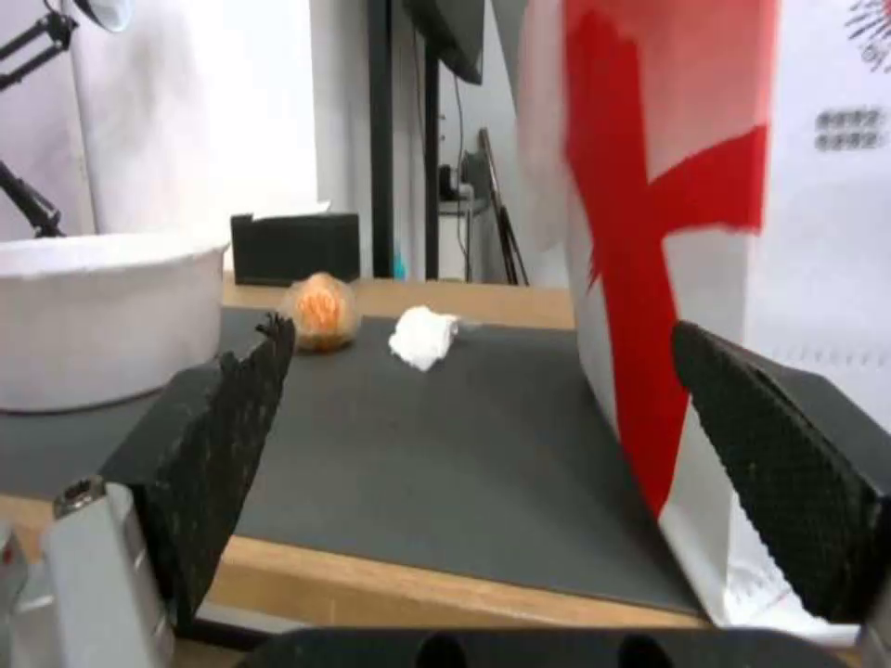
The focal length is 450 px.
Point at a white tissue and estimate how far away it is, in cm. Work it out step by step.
Position in the image: (422, 337)
Endpoints: (410, 364), (433, 313)
Span in pixels = √((433 - 410)² + (364 - 313)²) = 56 px
True span ≈ 6.2 cm
Depth = focal length · true span / span in pixels = 450 · 6.2 / 56 = 49.8 cm
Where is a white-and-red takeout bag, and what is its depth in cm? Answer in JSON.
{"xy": [706, 151], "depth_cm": 17.8}
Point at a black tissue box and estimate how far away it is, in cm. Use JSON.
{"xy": [277, 251], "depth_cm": 78.9}
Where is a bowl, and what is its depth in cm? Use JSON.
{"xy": [107, 314], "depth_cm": 35.8}
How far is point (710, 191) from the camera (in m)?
0.18
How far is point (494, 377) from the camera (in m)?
0.45
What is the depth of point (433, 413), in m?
0.38
